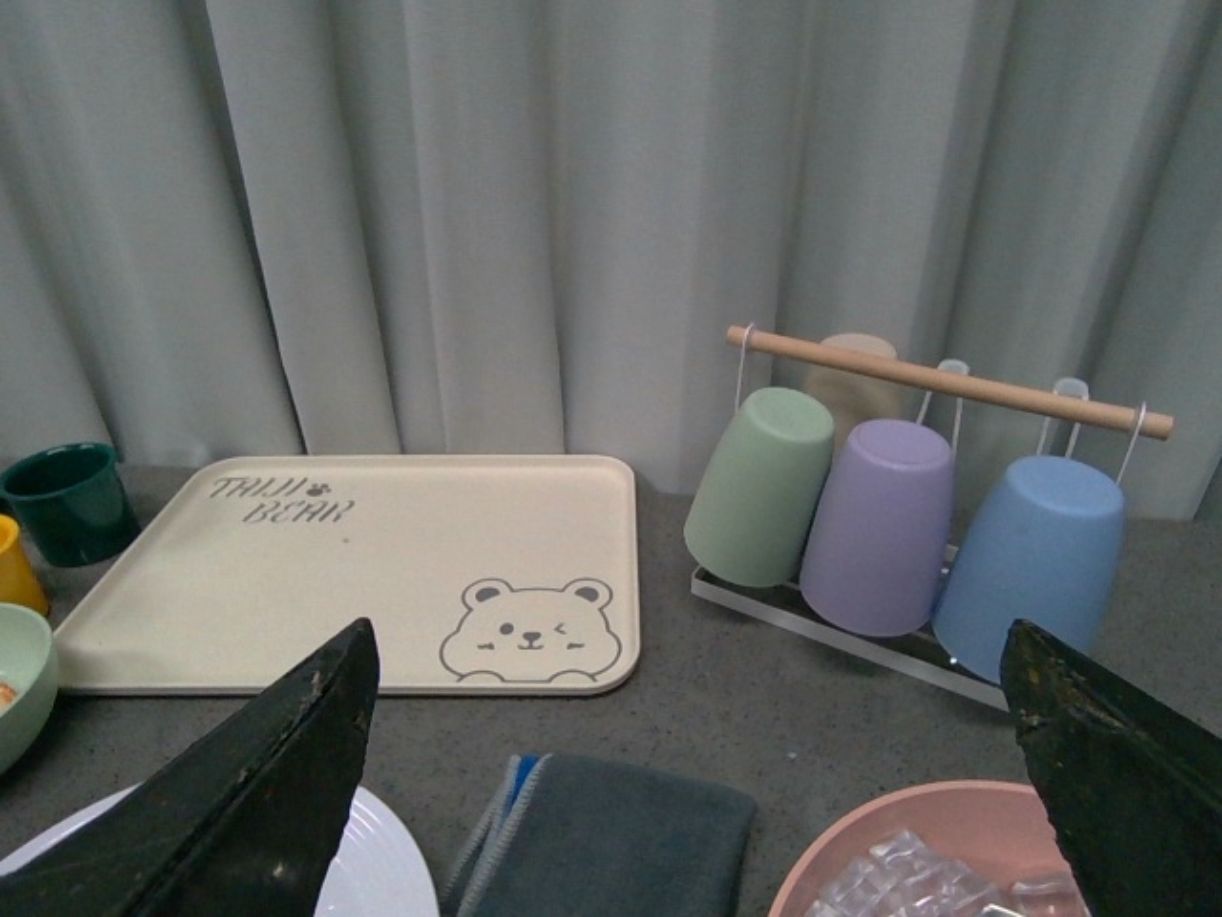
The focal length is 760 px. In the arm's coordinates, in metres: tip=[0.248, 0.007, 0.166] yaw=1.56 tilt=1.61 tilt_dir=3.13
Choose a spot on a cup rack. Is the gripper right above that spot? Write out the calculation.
Cup rack: at (915, 375)
Spot straight below the gripper: below the picture
Gap right in the picture ≈ 0.182 m
Gap up in the picture ≈ 0.378 m
Picture right, in the arm's axes = (cos(yaw), sin(yaw)) = (cos(1.56), sin(1.56)) = (0.011, 1.000)
Picture up, in the arm's axes = (-sin(yaw), cos(yaw)) = (-1.000, 0.011)
Move = gap right × picture right + gap up × picture up = 0.182 × (0.011, 1.000) + 0.378 × (-1.000, 0.011) = (-0.376, 0.186) m
Target = tip + move = (0.248, 0.007) + (-0.376, 0.186) = (-0.128, 0.193) m
Distance to move = √((-0.376)² + 0.186²) = 0.419 m
Lined up (within 0.02 m)? 0.419 ≥ 0.02, so no
